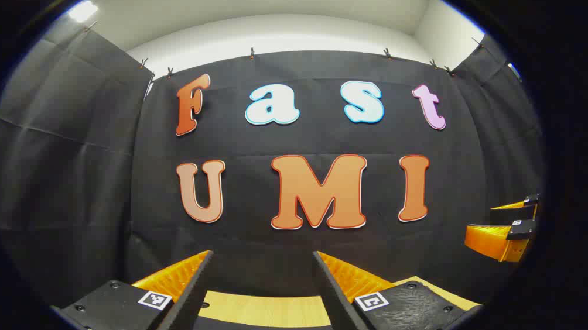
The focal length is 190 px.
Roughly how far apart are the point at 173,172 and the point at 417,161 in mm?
1018

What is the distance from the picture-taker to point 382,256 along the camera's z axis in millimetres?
613

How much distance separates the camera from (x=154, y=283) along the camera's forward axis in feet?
0.199

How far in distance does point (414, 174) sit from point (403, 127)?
0.702ft

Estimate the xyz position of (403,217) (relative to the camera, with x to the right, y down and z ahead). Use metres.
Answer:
(0.431, 0.216, 0.607)

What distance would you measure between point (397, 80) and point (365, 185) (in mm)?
587

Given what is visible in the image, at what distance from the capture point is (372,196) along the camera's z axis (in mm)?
631

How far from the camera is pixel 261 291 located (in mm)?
571

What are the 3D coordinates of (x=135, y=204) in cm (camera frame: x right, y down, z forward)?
(-73.3, 20.6, 62.7)

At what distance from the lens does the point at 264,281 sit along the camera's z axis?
22.85 inches

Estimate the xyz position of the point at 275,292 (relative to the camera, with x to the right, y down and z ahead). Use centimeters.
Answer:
(-4.8, 56.7, 57.3)

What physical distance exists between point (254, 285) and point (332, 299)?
2.253ft

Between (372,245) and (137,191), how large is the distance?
3.440 ft

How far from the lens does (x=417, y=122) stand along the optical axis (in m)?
0.671

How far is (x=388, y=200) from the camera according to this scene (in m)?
0.633

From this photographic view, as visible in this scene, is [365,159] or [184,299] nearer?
[184,299]

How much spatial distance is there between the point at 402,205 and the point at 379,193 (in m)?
0.124

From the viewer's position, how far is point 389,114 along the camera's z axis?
679 millimetres

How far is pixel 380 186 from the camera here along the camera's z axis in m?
0.638

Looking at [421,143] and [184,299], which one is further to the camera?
[421,143]
